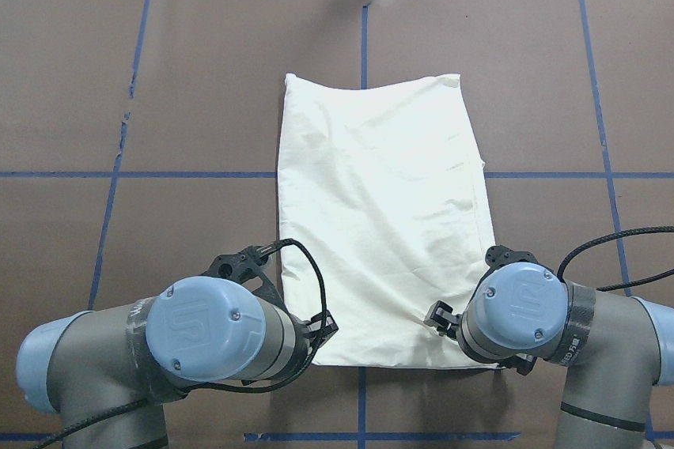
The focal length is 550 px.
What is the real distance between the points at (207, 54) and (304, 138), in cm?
26.3
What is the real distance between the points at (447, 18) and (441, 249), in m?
0.457
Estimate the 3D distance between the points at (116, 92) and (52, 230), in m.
0.261
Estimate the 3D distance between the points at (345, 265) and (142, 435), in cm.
43.2
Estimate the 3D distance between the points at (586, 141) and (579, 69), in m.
0.144
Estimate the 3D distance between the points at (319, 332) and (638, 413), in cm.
33.5
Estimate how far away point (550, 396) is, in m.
0.781
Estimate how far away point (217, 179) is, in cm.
89.3
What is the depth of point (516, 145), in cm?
92.7
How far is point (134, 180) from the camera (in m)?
0.893
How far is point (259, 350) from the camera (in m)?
0.441
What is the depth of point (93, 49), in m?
0.981
